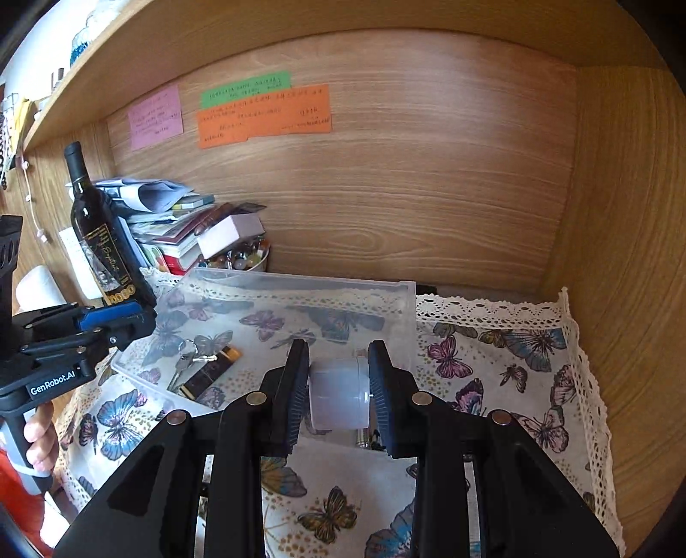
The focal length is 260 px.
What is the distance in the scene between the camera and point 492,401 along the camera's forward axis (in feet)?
0.66

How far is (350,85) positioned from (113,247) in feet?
1.20

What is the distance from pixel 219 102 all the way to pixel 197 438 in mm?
387

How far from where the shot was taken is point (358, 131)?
0.906ft

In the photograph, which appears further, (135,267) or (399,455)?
(135,267)

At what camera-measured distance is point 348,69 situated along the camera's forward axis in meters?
0.23

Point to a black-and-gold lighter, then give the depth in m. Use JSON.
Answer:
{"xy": [210, 371], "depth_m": 0.240}

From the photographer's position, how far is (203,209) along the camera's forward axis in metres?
0.33

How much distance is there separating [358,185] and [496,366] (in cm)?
26.7

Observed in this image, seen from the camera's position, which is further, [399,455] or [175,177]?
[175,177]

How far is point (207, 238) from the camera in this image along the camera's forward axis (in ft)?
1.08

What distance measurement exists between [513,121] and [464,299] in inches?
8.95

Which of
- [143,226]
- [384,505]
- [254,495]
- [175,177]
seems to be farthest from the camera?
[175,177]

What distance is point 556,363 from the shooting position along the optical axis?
21.2cm

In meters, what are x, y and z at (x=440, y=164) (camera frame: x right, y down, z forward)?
(0.124, -0.143, 0.276)

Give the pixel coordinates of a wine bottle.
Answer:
(101, 241)

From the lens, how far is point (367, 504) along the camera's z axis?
0.482 ft

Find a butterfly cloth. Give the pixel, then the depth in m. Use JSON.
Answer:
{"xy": [493, 356], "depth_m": 0.241}

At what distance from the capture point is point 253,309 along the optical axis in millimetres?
329

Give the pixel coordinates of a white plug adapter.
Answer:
(339, 393)

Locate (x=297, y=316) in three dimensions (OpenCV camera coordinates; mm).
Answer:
(-47, 39, 315)
